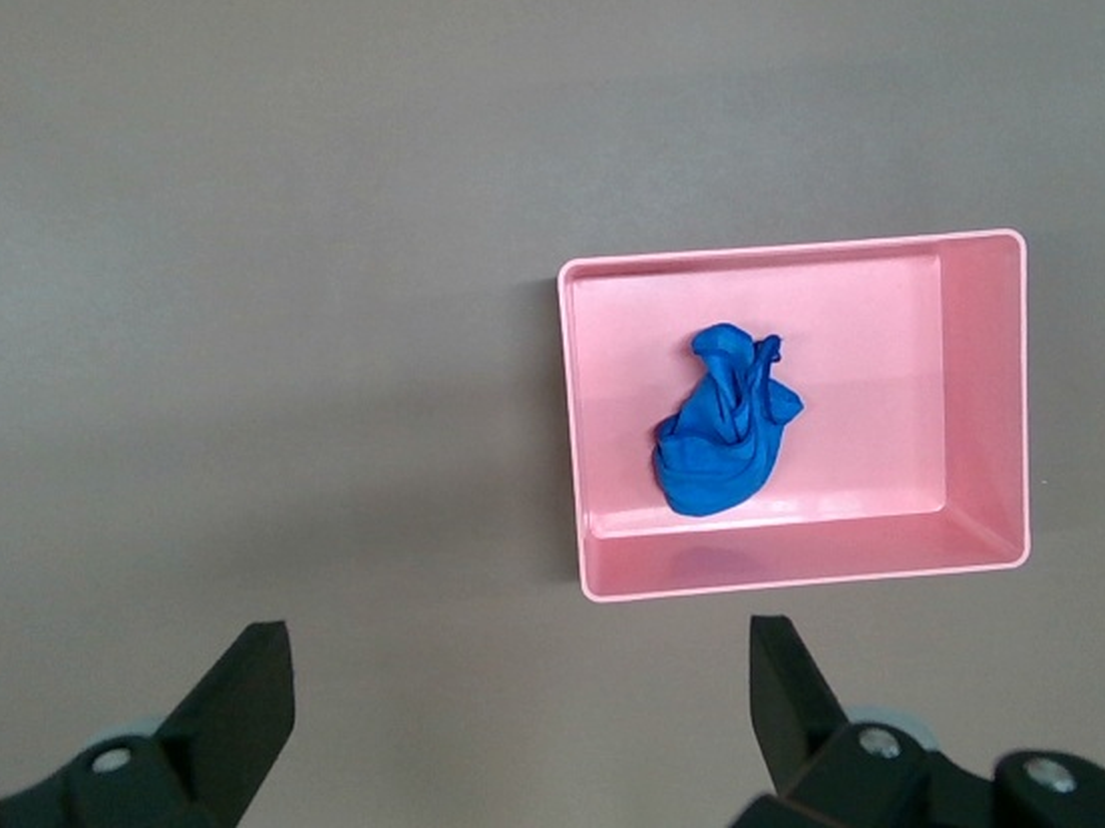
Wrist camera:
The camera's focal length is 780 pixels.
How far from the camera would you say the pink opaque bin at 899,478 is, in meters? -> 0.642 meters
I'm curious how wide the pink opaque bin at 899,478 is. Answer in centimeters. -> 33.4 centimeters
